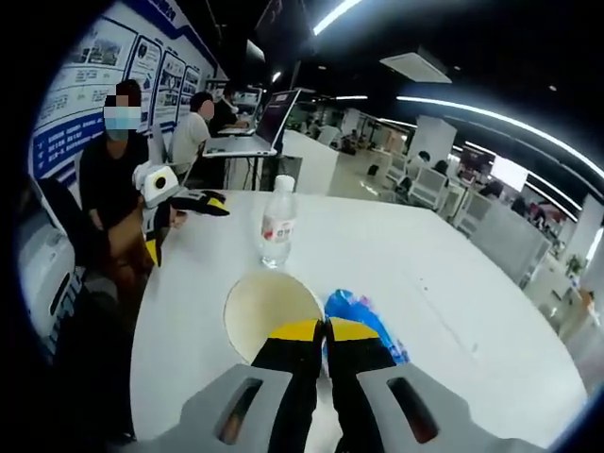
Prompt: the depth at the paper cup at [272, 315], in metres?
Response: 0.124 metres

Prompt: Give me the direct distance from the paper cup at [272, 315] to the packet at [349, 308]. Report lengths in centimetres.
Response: 15.3 centimetres

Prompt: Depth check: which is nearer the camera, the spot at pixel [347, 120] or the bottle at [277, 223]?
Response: The bottle at [277, 223]

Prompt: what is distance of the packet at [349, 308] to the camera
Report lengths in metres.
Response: 0.251 metres

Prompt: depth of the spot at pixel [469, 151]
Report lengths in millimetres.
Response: 2714 millimetres

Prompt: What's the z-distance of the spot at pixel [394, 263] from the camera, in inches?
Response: 19.4 inches

